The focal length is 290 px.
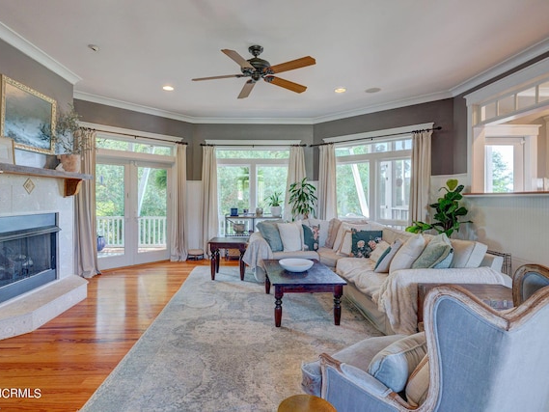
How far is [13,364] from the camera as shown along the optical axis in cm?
224

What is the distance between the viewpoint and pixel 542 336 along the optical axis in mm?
926

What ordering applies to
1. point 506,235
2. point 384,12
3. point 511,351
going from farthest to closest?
point 506,235 → point 384,12 → point 511,351

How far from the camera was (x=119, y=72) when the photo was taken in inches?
152

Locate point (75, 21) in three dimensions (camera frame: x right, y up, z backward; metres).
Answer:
(-1.95, 1.81, -2.75)

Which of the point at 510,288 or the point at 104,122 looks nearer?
the point at 510,288

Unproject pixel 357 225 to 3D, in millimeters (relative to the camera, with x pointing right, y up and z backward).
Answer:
(1319, -308, -4674)

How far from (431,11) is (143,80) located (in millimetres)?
3651

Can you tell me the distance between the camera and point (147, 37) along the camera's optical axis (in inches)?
119

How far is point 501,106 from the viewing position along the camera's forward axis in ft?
14.5

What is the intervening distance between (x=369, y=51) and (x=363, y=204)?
10.1ft

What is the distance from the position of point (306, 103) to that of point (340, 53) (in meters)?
1.86

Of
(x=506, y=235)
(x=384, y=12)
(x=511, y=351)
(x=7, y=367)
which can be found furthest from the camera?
(x=506, y=235)

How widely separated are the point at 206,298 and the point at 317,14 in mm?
3394

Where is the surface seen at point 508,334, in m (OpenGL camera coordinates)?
(0.67, -0.37, -0.86)

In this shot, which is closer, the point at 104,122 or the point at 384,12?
the point at 384,12

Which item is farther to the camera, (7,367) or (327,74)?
(327,74)

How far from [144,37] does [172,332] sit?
3069 millimetres

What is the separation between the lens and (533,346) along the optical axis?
3.00 ft

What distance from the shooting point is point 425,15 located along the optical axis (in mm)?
2756

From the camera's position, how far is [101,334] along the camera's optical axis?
276cm

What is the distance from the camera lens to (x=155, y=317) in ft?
10.3

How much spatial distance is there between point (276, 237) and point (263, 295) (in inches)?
41.5
